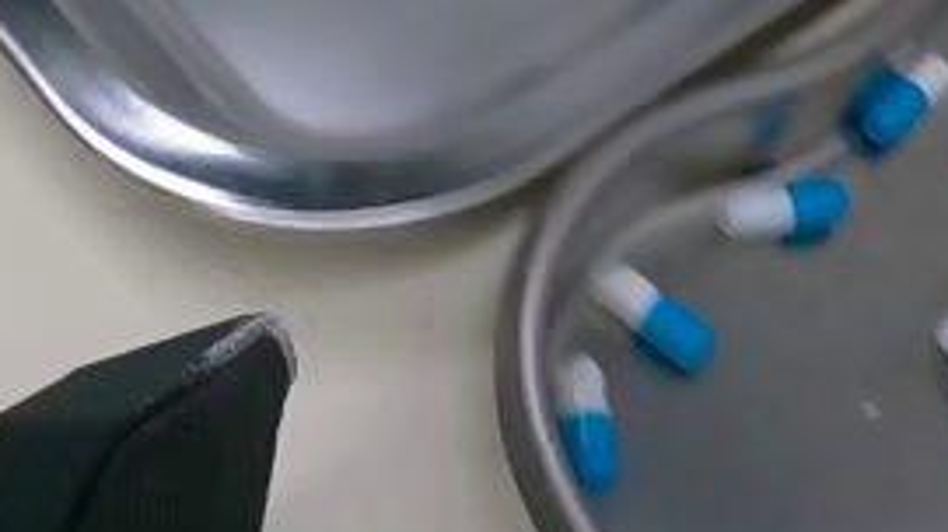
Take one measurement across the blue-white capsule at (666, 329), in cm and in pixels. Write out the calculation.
Real size ≈ 2.0 cm
Endpoints: (608, 271), (702, 365)
Size in pixels = √((702 − 608)² + (365 − 271)²) = 133 px
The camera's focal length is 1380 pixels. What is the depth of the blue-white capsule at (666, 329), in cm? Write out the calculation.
Depth = focal length × real size ÷ size in pixels = 1380 × 2.0 ÷ 133 = 20.8 cm
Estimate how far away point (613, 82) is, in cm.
20.7
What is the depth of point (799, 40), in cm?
22.7
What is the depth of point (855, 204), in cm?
22.6
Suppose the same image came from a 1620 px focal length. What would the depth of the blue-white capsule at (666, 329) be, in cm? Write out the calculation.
Depth = focal length × real size ÷ size in pixels = 1620 × 2.0 ÷ 133 = 24.4 cm
